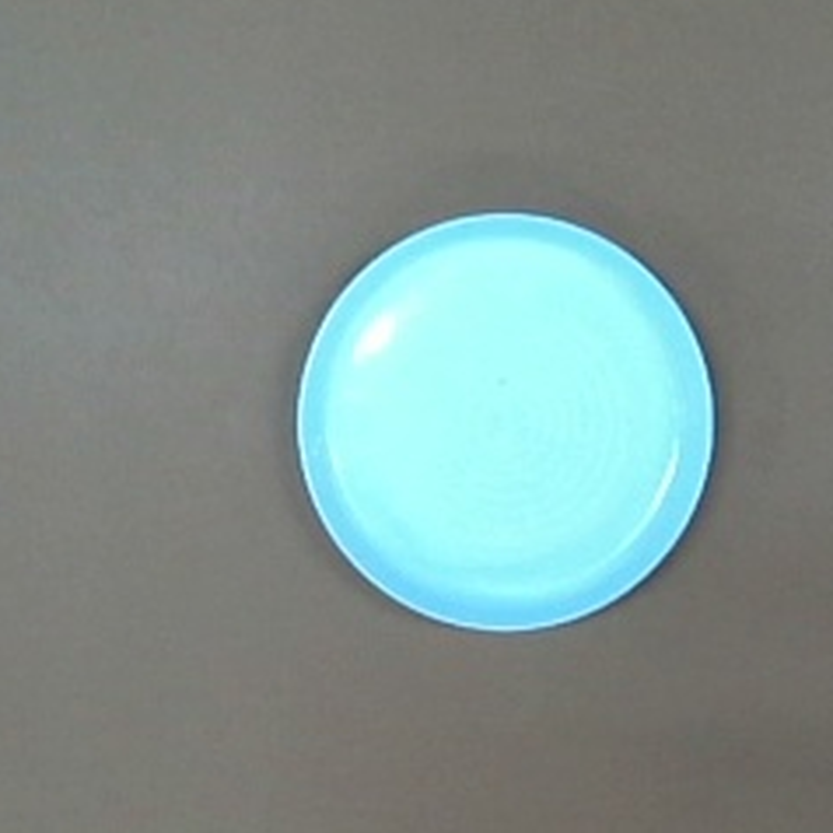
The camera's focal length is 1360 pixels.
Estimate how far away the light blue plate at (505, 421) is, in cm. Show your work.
True span ≈ 18.6 cm
Opposite edges: (507, 215), (507, 631)
Span in pixels = 631 − 215 = 416 px
Distance from the camera = focal length × true span ÷ span in pixels = 1360 × 18.6 ÷ 416 = 60.8 cm
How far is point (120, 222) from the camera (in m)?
0.610
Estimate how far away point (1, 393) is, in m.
0.620
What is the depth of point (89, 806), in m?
0.647
